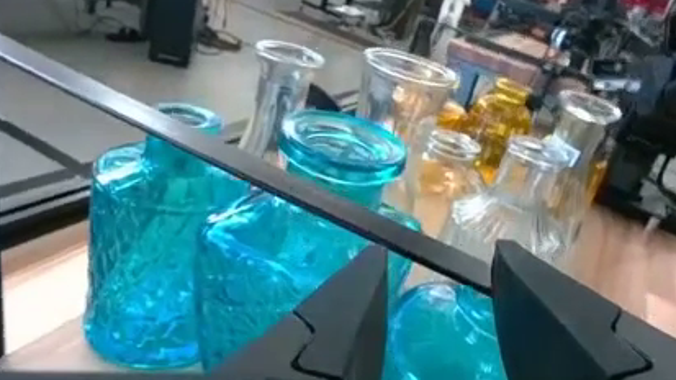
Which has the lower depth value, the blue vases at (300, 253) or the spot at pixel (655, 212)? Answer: the blue vases at (300, 253)
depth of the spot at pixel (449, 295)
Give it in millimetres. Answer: 160 millimetres
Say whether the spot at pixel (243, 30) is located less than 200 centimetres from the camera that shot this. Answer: no
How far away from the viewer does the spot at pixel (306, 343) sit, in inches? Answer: 2.6 inches
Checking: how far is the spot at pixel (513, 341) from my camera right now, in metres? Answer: 0.088 metres
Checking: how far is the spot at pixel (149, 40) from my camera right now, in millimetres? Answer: 3461 millimetres
